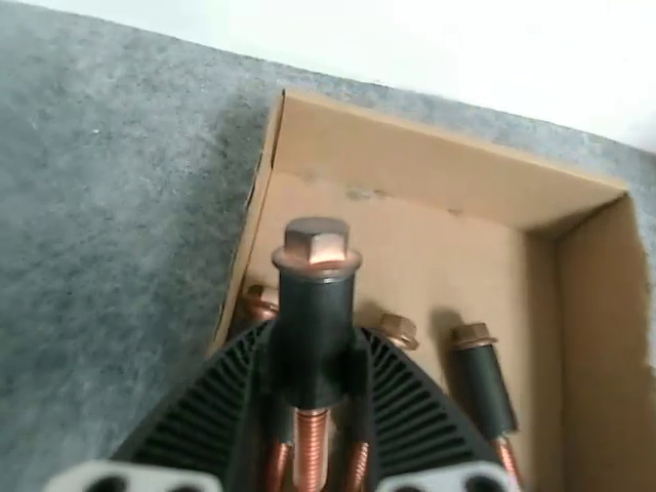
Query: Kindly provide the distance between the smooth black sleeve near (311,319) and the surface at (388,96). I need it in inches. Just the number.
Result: 7.6
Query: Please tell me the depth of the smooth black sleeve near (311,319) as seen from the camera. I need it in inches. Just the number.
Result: 4.2
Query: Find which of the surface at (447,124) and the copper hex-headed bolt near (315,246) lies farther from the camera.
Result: surface at (447,124)
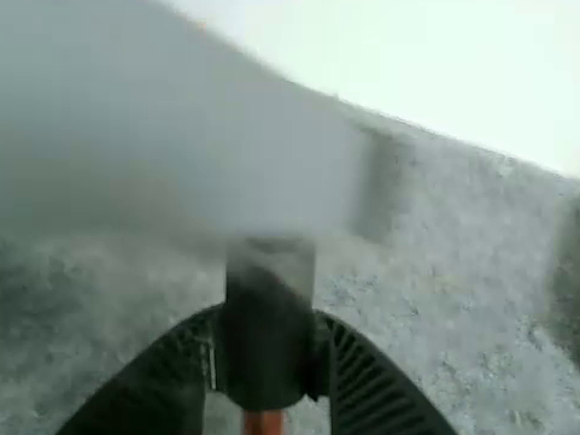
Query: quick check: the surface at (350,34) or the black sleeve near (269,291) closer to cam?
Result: black sleeve near (269,291)
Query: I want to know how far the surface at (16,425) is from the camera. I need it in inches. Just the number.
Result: 8.3
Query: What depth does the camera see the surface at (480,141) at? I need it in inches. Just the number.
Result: 17.6
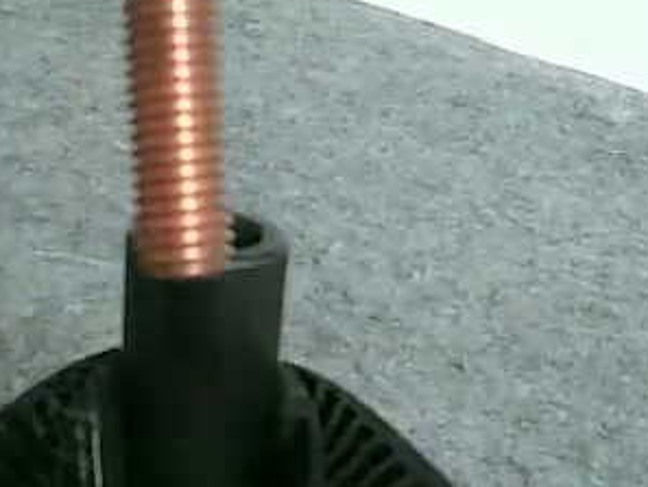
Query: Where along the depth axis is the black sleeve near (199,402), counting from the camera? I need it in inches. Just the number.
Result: 4.4
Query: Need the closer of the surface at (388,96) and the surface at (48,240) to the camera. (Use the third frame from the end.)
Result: surface at (48,240)
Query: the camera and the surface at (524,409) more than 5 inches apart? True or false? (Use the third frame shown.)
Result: true
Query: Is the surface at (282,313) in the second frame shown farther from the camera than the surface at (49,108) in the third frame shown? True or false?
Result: false
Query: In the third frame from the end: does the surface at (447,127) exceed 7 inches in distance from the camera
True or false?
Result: true
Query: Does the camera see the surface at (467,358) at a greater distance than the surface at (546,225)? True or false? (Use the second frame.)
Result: false
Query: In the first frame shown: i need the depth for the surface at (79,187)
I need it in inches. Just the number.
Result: 8.4
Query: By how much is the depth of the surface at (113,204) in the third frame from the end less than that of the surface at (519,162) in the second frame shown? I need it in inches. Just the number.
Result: 8.6
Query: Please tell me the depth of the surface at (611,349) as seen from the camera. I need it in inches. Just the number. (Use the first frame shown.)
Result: 7.8
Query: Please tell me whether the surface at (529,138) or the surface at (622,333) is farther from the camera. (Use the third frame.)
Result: surface at (529,138)
